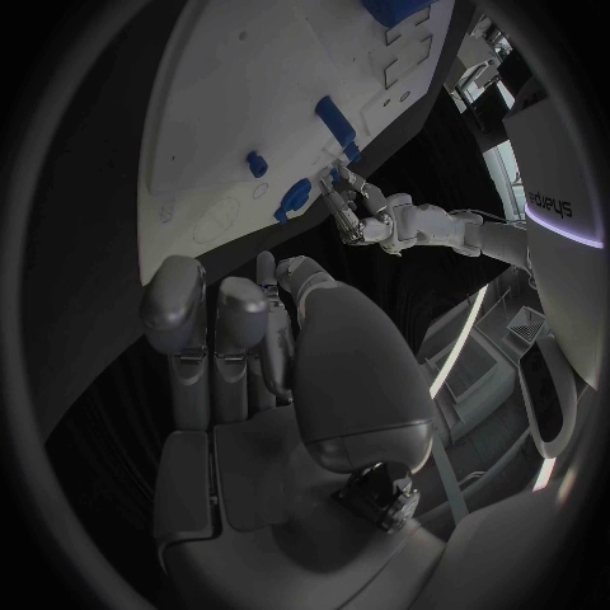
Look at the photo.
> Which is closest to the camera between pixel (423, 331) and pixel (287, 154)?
pixel (287, 154)
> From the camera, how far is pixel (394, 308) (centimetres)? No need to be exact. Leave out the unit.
112
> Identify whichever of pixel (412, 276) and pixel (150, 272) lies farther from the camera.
pixel (412, 276)
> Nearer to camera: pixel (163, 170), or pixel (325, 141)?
pixel (163, 170)
